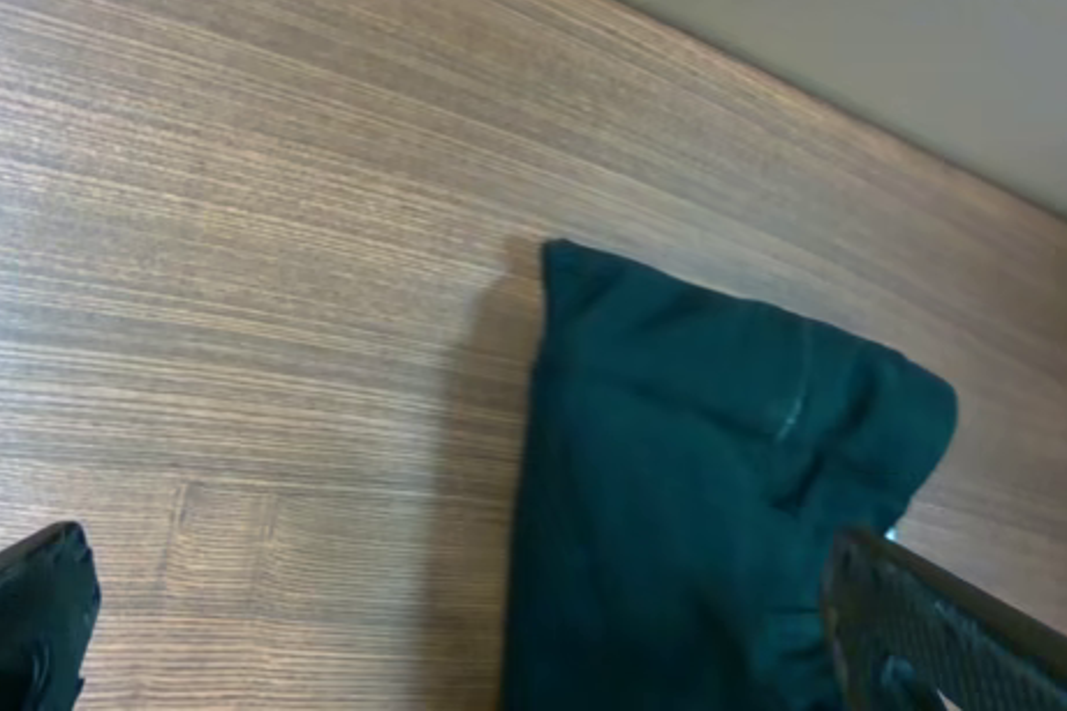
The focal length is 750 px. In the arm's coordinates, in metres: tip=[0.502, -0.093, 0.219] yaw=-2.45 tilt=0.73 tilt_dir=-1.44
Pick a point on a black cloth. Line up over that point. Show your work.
Black cloth: pixel (744, 431)
Spot straight below the gripper: (216, 450)
Error right in the image ≈ 0.249 m
Error up in the image ≈ 0.006 m
Image right, in the arm's axes = (cos(yaw), sin(yaw)) = (cos(-2.45), sin(-2.45)) = (-0.770, -0.638)
Image up, in the arm's axes = (-sin(yaw), cos(yaw)) = (0.638, -0.770)
Move = error right × image right + error up × image up = 0.249 × (-0.770, -0.638) + 0.006 × (0.638, -0.770) = (-0.188, -0.163) m
Target = tip + move = (0.502, -0.093) + (-0.188, -0.163) = (0.314, -0.256) m
Distance to move = √((-0.188)² + (-0.163)²) = 0.249 m
Lined up before moving (within 0.02 m)? 0.249 ≥ 0.02, so no
